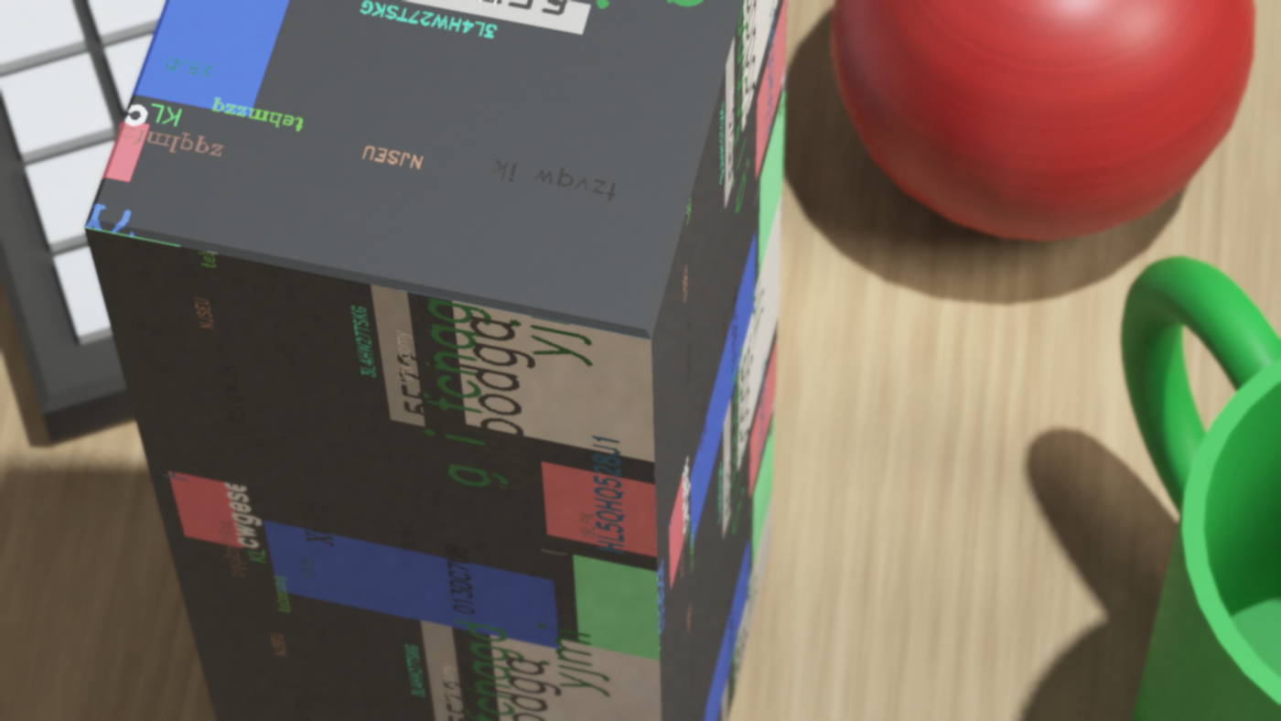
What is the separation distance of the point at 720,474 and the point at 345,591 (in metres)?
0.058

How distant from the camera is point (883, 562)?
2.106ft

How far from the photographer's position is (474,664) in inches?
20.68

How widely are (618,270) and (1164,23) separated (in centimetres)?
20.7

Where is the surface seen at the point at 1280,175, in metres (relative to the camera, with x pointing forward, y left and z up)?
(0.678, -0.111, 0.032)

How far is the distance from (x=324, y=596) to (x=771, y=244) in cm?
8.2

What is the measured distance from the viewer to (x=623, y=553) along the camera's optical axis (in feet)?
1.591

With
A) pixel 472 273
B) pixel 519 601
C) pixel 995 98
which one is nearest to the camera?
pixel 472 273

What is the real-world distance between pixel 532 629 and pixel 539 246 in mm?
84

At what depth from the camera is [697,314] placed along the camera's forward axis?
0.475 metres

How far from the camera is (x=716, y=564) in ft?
1.835

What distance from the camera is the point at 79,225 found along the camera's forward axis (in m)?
0.656

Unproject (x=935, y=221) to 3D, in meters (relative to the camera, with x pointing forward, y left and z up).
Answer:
(0.674, -0.051, 0.024)

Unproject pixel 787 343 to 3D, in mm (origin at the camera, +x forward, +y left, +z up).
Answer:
(663, -25, 3)

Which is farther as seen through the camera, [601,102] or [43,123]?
[43,123]

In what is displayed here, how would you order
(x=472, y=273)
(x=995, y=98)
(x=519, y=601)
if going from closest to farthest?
(x=472, y=273) < (x=519, y=601) < (x=995, y=98)

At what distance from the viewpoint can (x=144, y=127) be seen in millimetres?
450

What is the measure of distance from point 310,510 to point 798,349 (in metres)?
0.181

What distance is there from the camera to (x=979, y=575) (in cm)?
64.0

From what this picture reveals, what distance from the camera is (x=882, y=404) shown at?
2.154 ft

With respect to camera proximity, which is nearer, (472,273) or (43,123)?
(472,273)

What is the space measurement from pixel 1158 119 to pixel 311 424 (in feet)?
0.662

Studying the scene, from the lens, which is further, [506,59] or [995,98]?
[995,98]
